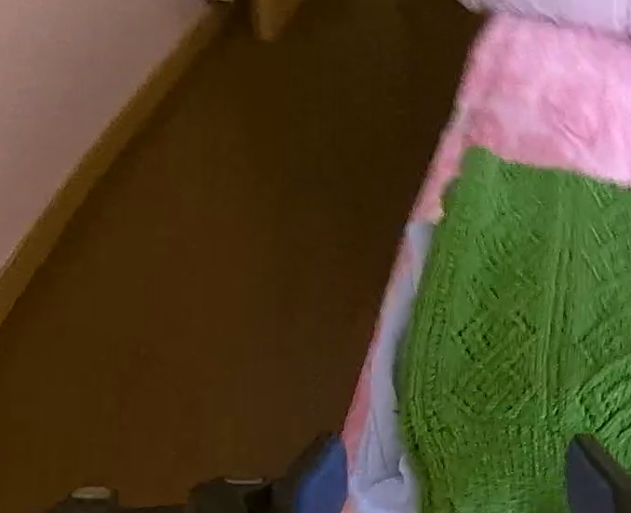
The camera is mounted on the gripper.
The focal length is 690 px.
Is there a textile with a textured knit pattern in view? Yes, there is a textile with a textured knit pattern in view.
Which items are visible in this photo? Knitted item, fuzzy bedding, pale fabric, floor, wall, gripper parts
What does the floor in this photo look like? The floor is dark brown and appears smooth.
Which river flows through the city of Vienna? The Danube
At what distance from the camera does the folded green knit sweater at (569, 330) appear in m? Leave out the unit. 0.38
